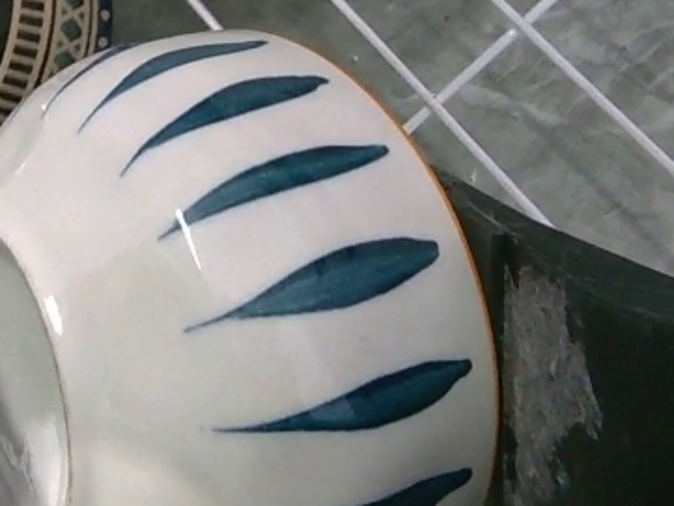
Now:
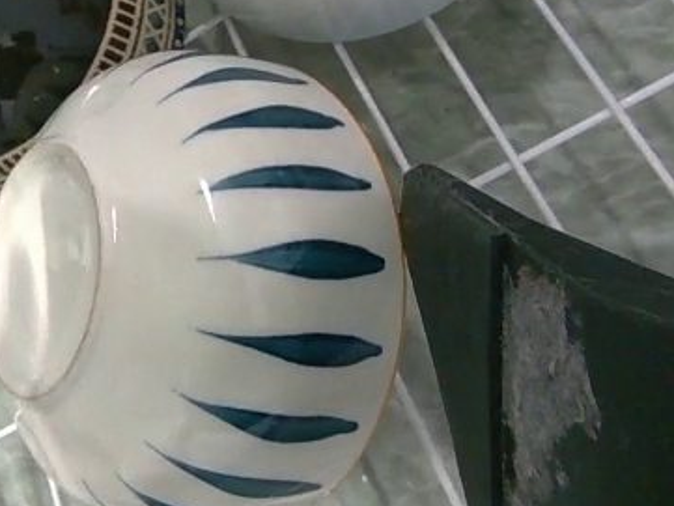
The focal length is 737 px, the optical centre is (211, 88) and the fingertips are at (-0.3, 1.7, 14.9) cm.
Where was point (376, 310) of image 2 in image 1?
[446, 315]
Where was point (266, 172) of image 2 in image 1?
[251, 177]
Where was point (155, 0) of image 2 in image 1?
out of view
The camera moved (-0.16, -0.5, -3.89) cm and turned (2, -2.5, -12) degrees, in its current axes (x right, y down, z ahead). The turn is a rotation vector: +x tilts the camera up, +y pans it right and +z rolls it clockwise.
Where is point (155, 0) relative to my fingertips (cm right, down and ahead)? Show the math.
Match in image 1: out of view, so can't triangulate
Depth by eye ≈ 21.0 cm
Right of the camera = (x - centre x) · depth / focal length = (155 - 211) · 21.0 / 737 = -1.6 cm
Down from the camera = (y - centre y) · depth / focal length = (0 - 88) · 21.0 / 737 = -2.5 cm
From the fingertips = (right, down, depth) - fingertips = (-1.6, -2.5, 21.0) - (-0.3, 1.7, 14.9) = (-1.3, -4.2, 6.1) cm
Between the fingers? no
